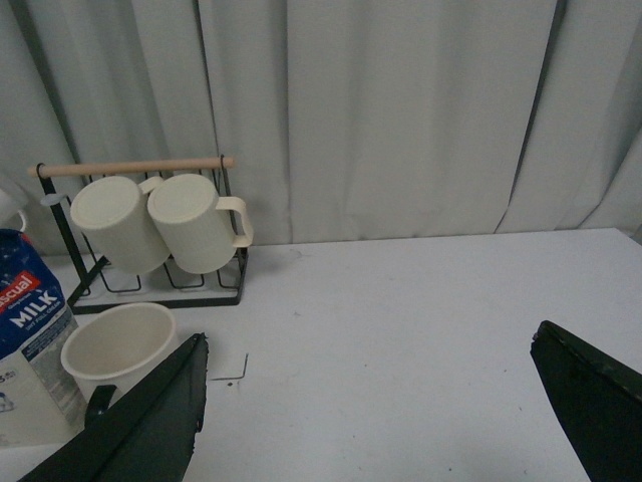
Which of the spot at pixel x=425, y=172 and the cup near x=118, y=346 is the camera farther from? The spot at pixel x=425, y=172.
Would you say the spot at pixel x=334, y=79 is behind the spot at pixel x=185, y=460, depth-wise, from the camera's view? Yes.
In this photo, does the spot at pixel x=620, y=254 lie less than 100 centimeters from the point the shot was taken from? Yes.
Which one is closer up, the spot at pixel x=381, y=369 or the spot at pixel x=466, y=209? The spot at pixel x=381, y=369.
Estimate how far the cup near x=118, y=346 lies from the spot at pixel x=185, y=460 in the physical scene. 36.2 centimeters.
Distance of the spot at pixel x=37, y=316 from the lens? 31.3 centimeters.
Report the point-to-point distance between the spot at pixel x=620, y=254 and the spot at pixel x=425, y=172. 32.5 centimeters.
